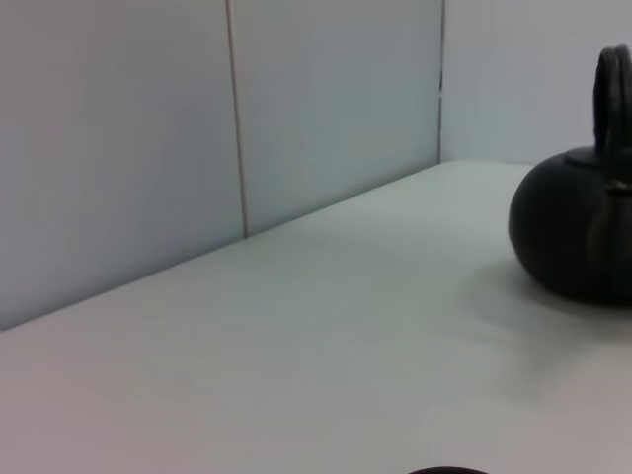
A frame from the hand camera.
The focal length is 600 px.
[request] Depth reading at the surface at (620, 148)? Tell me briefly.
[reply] About 35.0 cm.
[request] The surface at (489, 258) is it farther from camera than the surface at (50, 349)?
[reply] Yes
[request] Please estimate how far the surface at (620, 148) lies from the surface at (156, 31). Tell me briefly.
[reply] Around 32.5 cm.
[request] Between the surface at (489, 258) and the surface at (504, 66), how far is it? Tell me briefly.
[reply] 39.5 cm or so.
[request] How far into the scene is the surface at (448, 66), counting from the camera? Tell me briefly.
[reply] Looks like 81.3 cm.
